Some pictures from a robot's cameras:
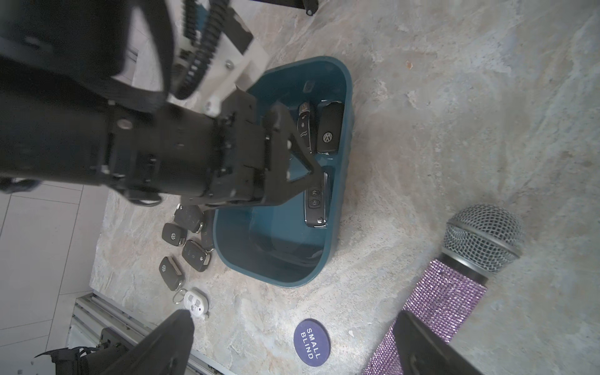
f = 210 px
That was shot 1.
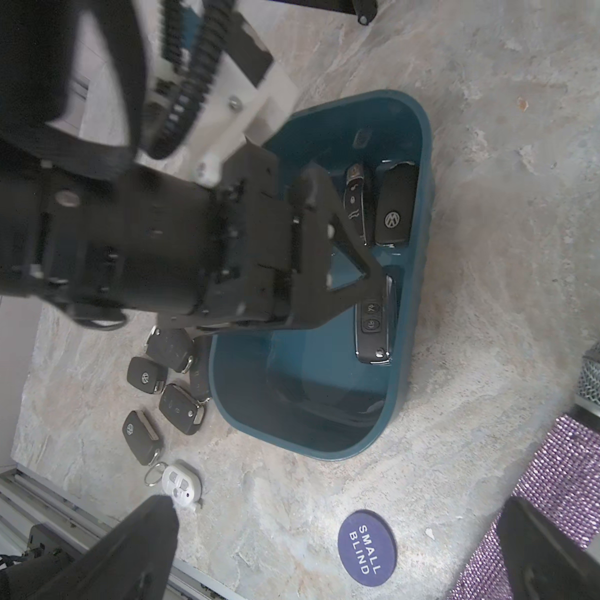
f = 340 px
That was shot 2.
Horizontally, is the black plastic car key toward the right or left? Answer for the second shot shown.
left
